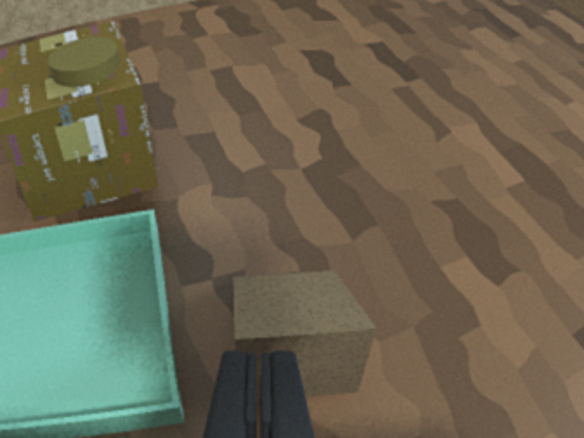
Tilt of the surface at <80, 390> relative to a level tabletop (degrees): 0°
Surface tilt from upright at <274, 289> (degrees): 54°
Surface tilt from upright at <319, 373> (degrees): 0°
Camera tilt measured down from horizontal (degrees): 45°
